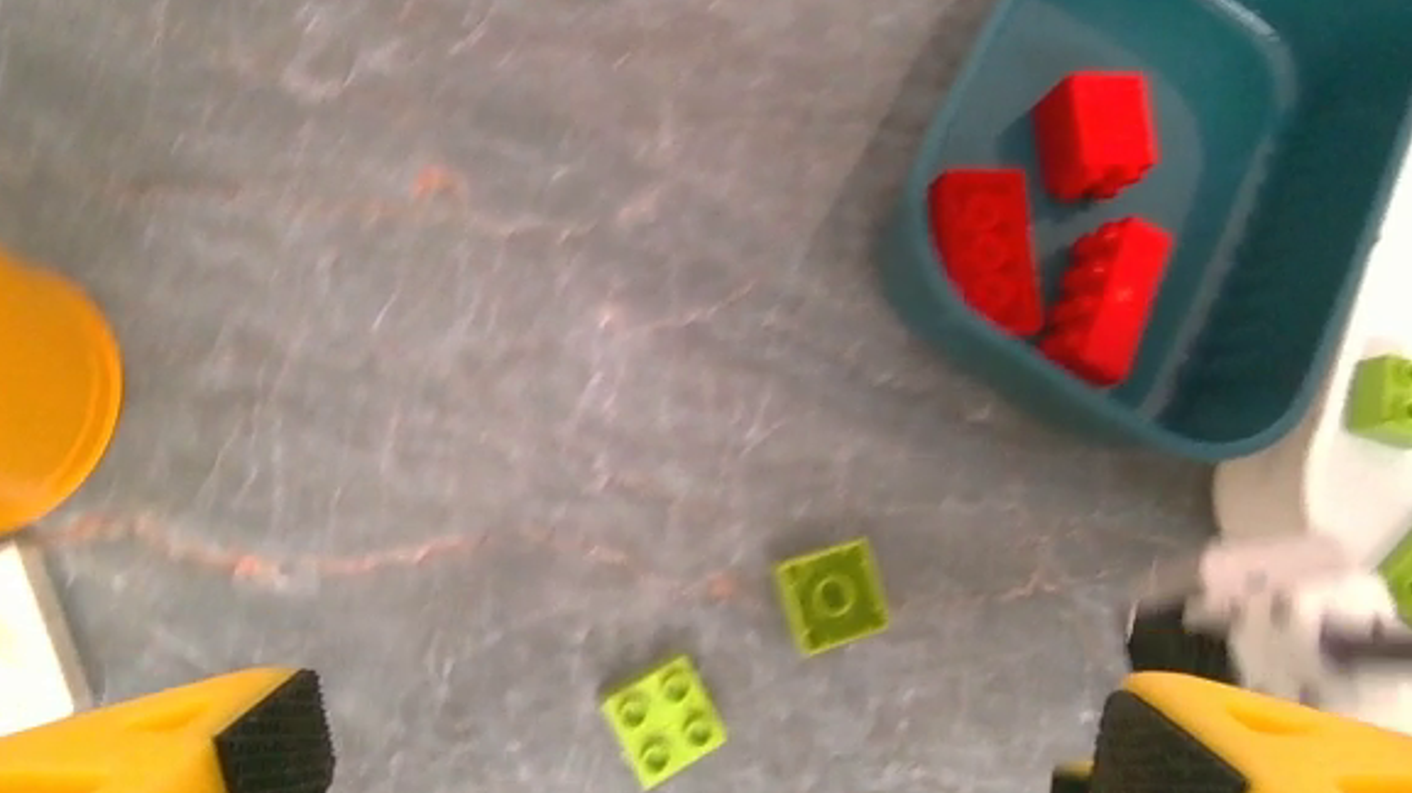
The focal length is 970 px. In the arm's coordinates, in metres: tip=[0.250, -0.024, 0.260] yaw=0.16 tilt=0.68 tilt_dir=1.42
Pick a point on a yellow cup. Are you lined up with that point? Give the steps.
Yellow cup: at (3, 409)
Where the gripper would land if lowered vertically: (551, 601)
Offset right in the image ≈ -0.149 m
Offset up in the image ≈ 0.054 m
Image right, in the arm's axes = (cos(yaw), sin(yaw)) = (cos(0.16), sin(0.16)) = (0.987, 0.159)
Image up, in the arm's axes = (-sin(yaw), cos(yaw)) = (-0.159, 0.987)
Move = offset right · image right + offset up · image up = -0.149 · (0.987, 0.159) + 0.054 · (-0.159, 0.987) = (-0.156, 0.030) m
Target = tip + move = (0.250, -0.024) + (-0.156, 0.030) = (0.094, 0.006) m
Length of the move = √((-0.156)² + 0.030²) = 0.159 m
Lined up (within 0.02 m)? 0.159 ≥ 0.02, so no
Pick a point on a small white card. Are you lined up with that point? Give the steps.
Small white card: at (3, 662)
Where the gripper would land if lowered vertically: (551, 601)
Offset right in the image ≈ -0.164 m
Offset up in the image ≈ -0.014 m
Image right, in the arm's axes = (cos(yaw), sin(yaw)) = (cos(0.16), sin(0.16)) = (0.987, 0.159)
Image up, in the arm's axes = (-sin(yaw), cos(yaw)) = (-0.159, 0.987)
Move = offset right · image right + offset up · image up = -0.164 · (0.987, 0.159) + (-0.014) · (-0.159, 0.987) = (-0.160, -0.040) m
Target = tip + move = (0.250, -0.024) + (-0.160, -0.040) = (0.090, -0.064) m
Length of the move = √((-0.160)² + (-0.040)²) = 0.165 m
Lined up (within 0.02 m)? 0.165 ≥ 0.02, so no
